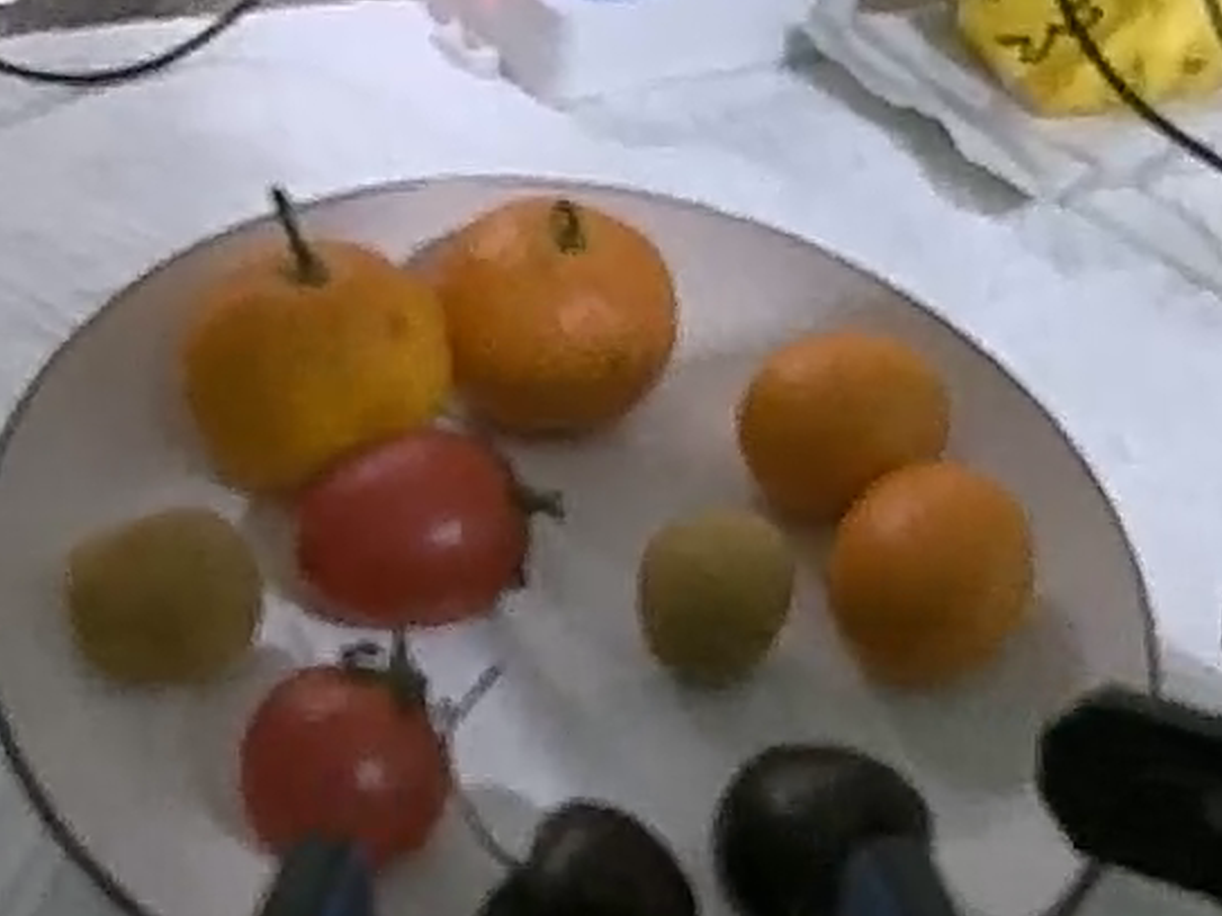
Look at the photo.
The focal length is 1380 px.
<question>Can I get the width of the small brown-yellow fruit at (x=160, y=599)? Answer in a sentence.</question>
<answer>To grasp the small brown-yellow fruit at (x=160, y=599), the gripper must open about 28 millimeters.</answer>
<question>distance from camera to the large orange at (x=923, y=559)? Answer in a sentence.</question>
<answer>In camera coordinates, the large orange at (x=923, y=559) has a depth of 200 millimeters.</answer>
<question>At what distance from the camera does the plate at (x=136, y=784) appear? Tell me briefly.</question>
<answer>The depth of the plate at (x=136, y=784) is 169 millimeters.</answer>
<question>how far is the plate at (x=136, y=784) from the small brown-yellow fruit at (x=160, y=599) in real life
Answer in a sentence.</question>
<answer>The segment joining the small brown-yellow fruit at (x=160, y=599) and the plate at (x=136, y=784) has a length of 26 millimeters.</answer>
